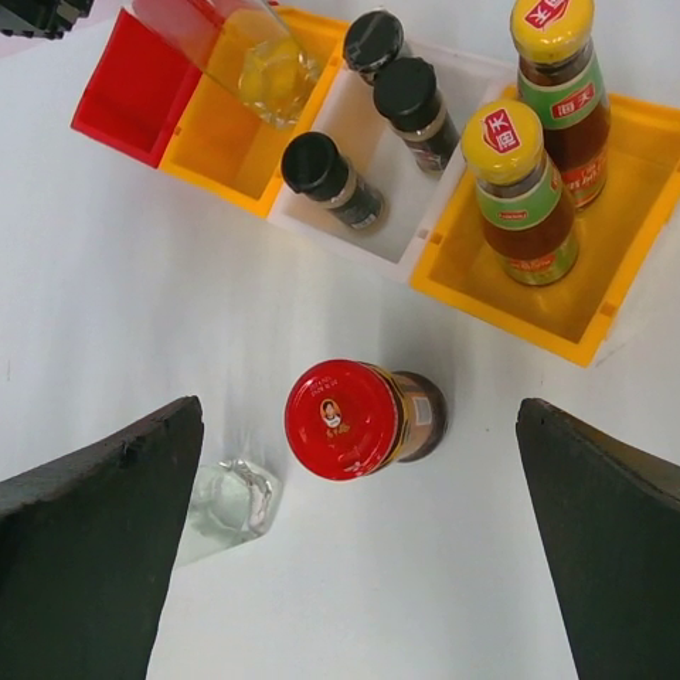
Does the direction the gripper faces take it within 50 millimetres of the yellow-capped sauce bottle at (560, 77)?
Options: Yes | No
No
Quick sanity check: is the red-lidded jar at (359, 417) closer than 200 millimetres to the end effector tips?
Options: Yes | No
Yes
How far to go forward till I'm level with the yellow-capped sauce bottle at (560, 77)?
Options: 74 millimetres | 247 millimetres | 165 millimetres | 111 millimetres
165 millimetres
